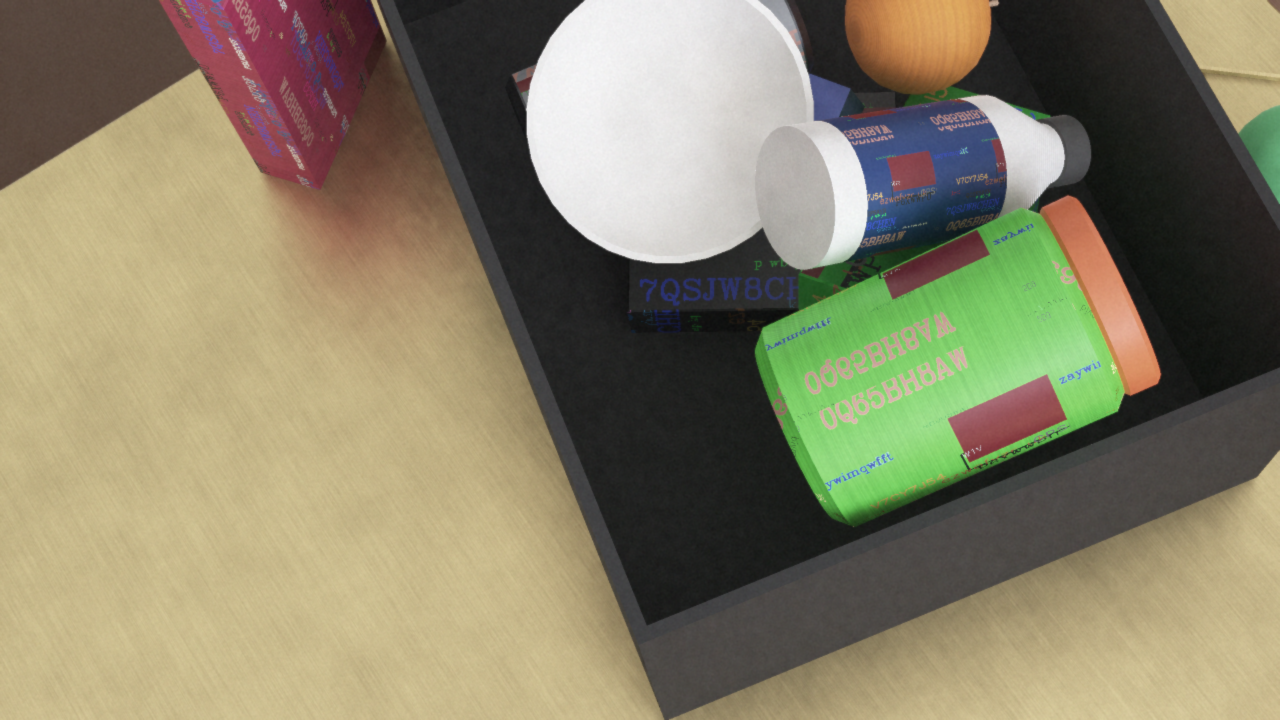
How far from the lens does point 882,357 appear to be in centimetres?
68.6

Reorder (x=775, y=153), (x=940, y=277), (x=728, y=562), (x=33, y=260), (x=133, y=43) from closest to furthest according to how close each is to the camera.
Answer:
(x=940, y=277) < (x=775, y=153) < (x=728, y=562) < (x=33, y=260) < (x=133, y=43)

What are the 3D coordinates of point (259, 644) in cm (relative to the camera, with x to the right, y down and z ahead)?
(-18.0, 13.4, 86.9)

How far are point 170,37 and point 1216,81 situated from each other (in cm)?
89.0

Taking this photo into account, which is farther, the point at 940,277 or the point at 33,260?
the point at 33,260

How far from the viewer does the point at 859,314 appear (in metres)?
0.699

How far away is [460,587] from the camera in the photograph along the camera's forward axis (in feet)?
2.860

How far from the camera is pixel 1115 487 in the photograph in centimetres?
75.9

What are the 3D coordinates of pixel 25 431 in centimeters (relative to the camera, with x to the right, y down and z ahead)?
(-30.6, 3.6, 91.6)

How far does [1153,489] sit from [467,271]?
0.352 metres

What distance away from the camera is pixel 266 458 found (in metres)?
0.901

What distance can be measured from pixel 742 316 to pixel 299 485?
0.756 feet

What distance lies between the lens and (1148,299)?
0.895m

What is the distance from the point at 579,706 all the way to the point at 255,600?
16.4 cm

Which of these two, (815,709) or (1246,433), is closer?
(1246,433)

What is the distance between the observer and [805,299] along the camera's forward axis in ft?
2.609

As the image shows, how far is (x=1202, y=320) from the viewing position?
838 mm
